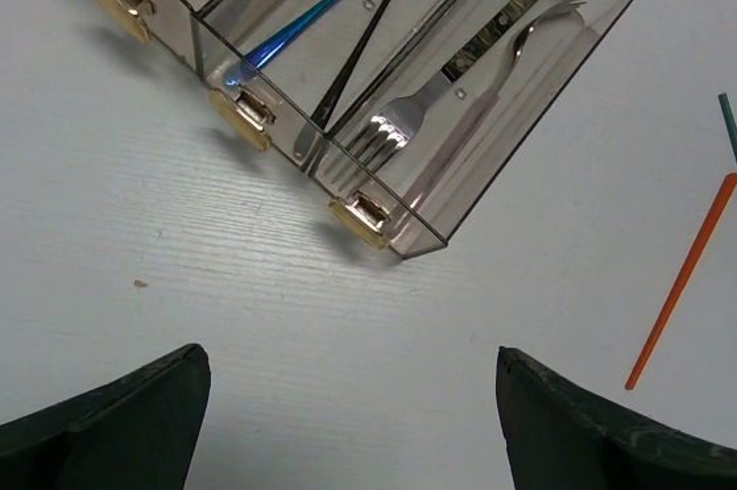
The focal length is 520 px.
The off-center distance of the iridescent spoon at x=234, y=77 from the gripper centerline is 63 mm to the left.
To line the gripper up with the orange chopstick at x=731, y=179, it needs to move 278 mm to the right.
